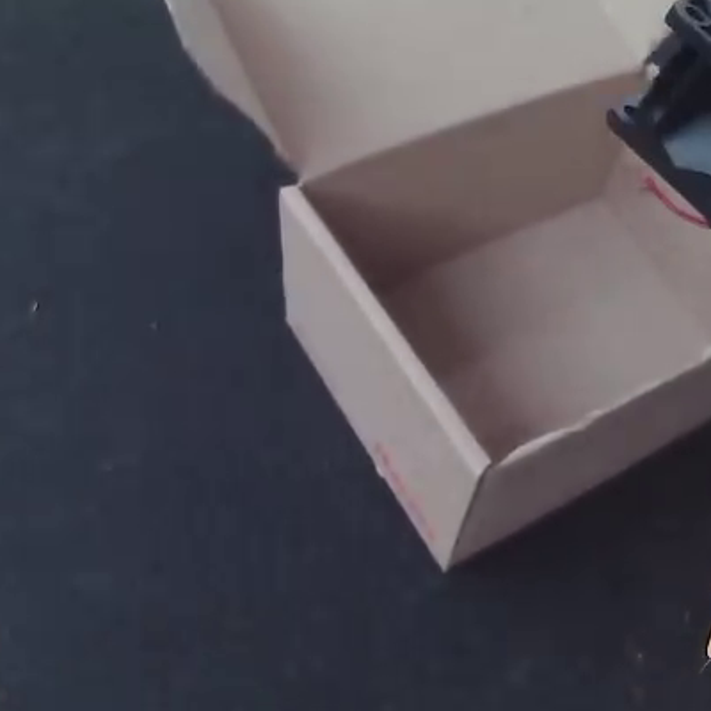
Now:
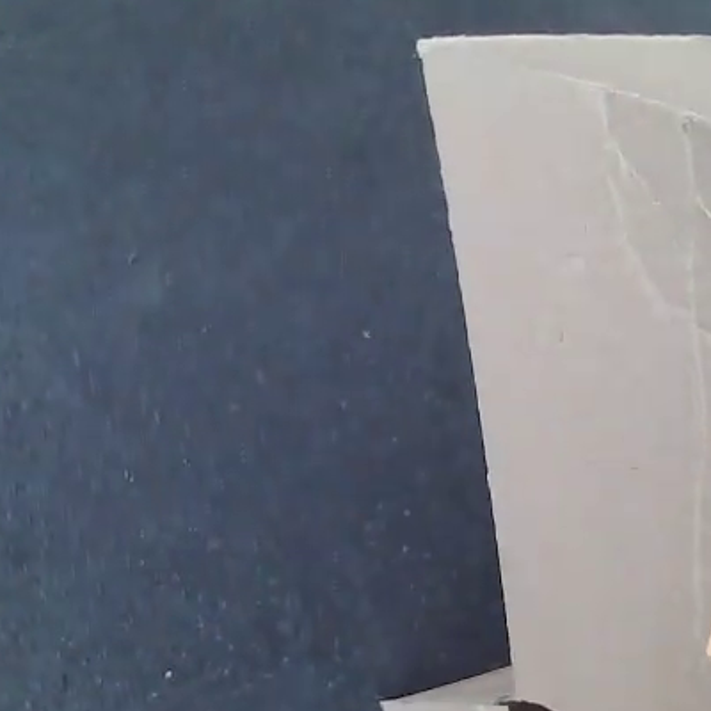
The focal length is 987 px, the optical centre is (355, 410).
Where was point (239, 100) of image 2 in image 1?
[149, 51]
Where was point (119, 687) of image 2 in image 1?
[123, 340]
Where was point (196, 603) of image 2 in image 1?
[165, 285]
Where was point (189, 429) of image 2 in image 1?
[148, 204]
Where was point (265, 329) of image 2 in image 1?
[185, 149]
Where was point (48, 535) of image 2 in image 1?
[71, 273]
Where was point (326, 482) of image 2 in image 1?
[234, 211]
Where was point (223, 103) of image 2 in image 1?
[140, 55]
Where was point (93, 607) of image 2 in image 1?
[102, 302]
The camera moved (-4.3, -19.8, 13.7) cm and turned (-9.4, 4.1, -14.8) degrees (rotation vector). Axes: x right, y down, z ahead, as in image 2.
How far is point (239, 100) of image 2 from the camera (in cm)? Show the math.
Match in image 1: (149, 51)
Lens distortion: too large to triangulate
Estimated depth ≈ 31.2 cm
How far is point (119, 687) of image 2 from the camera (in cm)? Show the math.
Match in image 1: (123, 340)
Lens distortion: too large to triangulate
Estimated depth ≈ 25.1 cm
